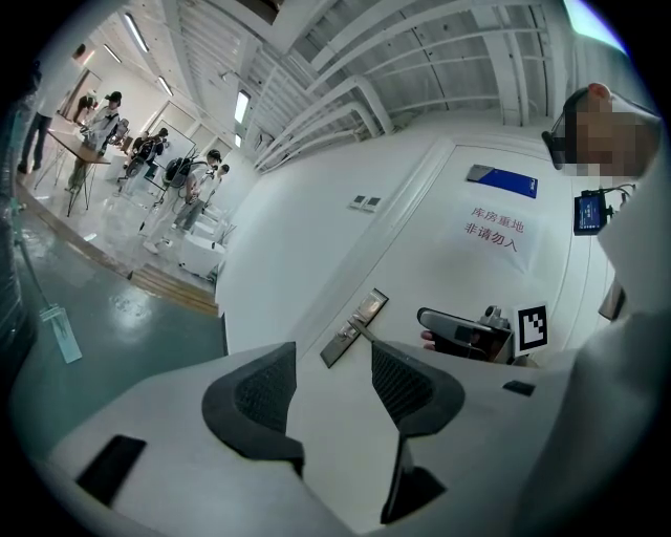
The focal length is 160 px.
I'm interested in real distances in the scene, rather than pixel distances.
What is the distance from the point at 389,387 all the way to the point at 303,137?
2.550 meters

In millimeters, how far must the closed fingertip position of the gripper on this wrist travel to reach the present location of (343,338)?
481

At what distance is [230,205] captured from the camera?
446.5 centimetres

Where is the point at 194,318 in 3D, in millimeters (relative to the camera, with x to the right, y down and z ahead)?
(-1320, 498, 1165)

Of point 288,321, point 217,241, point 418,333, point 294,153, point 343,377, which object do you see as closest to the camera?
point 418,333

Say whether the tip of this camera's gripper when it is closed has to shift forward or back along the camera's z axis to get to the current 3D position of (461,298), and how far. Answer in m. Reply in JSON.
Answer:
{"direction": "forward", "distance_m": 0.261}

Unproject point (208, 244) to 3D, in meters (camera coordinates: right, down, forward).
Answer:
(-1.991, -0.328, 2.100)

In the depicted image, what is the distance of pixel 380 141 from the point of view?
1050mm

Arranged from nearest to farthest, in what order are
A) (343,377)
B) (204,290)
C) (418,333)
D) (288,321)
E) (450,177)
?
(418,333) → (343,377) → (450,177) → (288,321) → (204,290)

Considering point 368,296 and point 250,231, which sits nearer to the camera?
point 368,296

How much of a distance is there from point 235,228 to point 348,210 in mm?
3378

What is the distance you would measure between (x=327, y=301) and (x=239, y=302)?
1.040m

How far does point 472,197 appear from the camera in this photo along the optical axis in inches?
17.86

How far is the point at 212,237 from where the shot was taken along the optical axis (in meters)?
2.782

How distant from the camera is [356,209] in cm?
82.2

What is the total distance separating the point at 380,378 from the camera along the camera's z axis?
84mm

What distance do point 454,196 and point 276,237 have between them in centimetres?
129.5

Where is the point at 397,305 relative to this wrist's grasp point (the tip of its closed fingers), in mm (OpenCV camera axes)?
(196, 76, 373)

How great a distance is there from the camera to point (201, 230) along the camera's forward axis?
2.553 metres

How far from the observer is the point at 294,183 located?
183.7 cm

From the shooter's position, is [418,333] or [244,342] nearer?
[418,333]

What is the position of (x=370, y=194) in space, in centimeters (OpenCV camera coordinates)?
(19.5, -38.6, 80.6)

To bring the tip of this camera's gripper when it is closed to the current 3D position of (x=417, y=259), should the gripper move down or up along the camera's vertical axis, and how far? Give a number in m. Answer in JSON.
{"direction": "up", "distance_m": 0.074}

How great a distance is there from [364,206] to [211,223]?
369.2cm

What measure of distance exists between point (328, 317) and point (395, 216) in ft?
1.647

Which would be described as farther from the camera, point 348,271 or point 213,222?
point 213,222

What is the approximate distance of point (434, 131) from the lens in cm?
72.3
